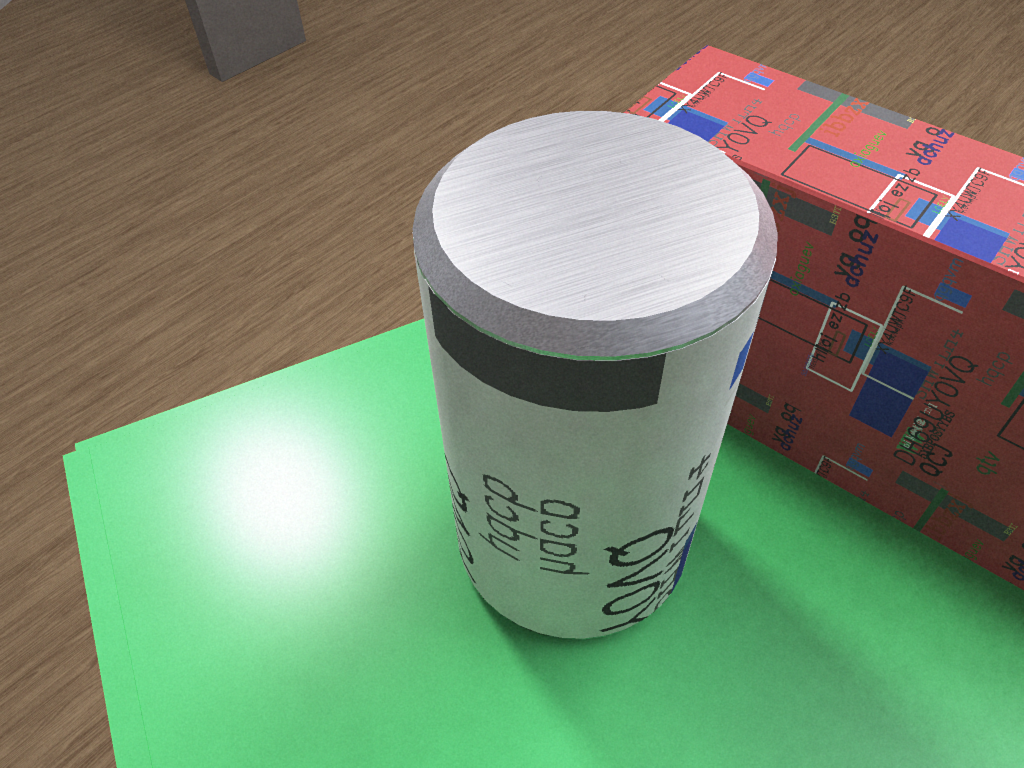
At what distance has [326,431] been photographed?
0.887 ft

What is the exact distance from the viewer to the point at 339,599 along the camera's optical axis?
0.23m

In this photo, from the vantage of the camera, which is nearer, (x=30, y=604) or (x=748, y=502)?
(x=748, y=502)

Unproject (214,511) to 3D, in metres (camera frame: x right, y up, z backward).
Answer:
(-0.090, -0.039, -0.252)

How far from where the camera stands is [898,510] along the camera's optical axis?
24.2 centimetres

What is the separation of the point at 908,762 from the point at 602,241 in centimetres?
15.4

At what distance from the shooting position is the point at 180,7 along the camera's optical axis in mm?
3089

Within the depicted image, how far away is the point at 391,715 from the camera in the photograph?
213 millimetres

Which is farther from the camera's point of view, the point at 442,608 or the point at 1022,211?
the point at 442,608

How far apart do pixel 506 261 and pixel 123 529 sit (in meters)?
0.17

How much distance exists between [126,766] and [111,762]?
1456 millimetres

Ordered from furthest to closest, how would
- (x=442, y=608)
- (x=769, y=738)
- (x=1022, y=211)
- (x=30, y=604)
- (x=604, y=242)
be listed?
(x=30, y=604) → (x=442, y=608) → (x=769, y=738) → (x=1022, y=211) → (x=604, y=242)

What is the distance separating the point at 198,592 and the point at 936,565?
0.21 m

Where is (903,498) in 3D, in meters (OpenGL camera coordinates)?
(0.111, -0.033, -0.237)

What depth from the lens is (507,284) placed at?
0.14 m

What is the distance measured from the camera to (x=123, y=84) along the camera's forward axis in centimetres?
276.6

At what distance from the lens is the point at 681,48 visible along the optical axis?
2.83m

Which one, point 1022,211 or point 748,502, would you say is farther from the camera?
point 748,502

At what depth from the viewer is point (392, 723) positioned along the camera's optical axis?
0.696 feet

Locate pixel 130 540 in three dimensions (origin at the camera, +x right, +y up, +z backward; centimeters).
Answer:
(-11.3, -4.6, -24.7)

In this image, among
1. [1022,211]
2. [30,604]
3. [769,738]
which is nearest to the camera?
[1022,211]

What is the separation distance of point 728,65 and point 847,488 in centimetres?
12.7

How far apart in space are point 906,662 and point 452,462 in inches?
5.22
